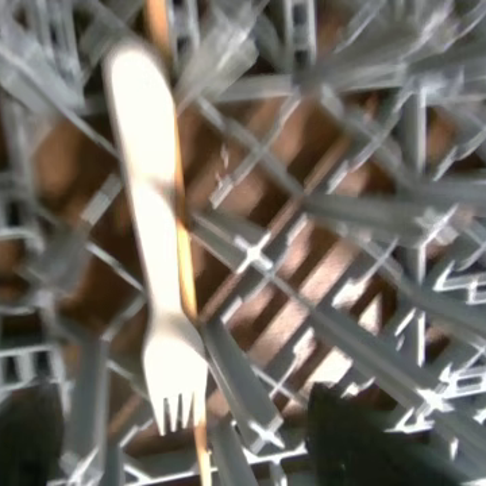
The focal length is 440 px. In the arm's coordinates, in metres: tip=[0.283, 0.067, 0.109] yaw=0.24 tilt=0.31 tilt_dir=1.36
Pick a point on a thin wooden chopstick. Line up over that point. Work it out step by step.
Thin wooden chopstick: at (185, 290)
Going straight down, the gripper lands at: (152, 297)
Offset right in the picture ≈ 0.014 m
Offset up in the picture ≈ 0.002 m
Picture right, in the arm's axes = (cos(yaw), sin(yaw)) = (cos(0.24), sin(0.24)) = (0.971, 0.238)
Picture up, in the arm's axes = (-sin(yaw), cos(yaw)) = (-0.238, 0.971)
Move = offset right · picture right + offset up · picture up = 0.014 · (0.971, 0.238) + 0.002 · (-0.238, 0.971) = (0.013, 0.005) m
Goal = tip + move = (0.283, 0.067) + (0.013, 0.005) = (0.296, 0.072) m
Length of the move = √(0.013² + 0.005²) = 0.014 m
Lined up to begin with (within 0.02 m)? 0.014 < 0.02, so yes
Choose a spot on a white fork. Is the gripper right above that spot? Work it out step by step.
White fork: at (154, 215)
Going straight down, the gripper lands at: (152, 297)
Offset right in the picture ≈ 0.001 m
Offset up in the picture ≈ 0.034 m
Picture right, in the arm's axes = (cos(yaw), sin(yaw)) = (cos(0.24), sin(0.24)) = (0.971, 0.238)
Picture up, in the arm's axes = (-sin(yaw), cos(yaw)) = (-0.238, 0.971)
Move = offset right · picture right + offset up · picture up = 0.001 · (0.971, 0.238) + 0.034 · (-0.238, 0.971) = (-0.007, 0.033) m
Goal = tip + move = (0.283, 0.067) + (-0.007, 0.033) = (0.276, 0.100) m
Length of the move = √((-0.007)² + 0.033²) = 0.034 m
Lined up (within 0.02 m)? 0.034 ≥ 0.02, so no
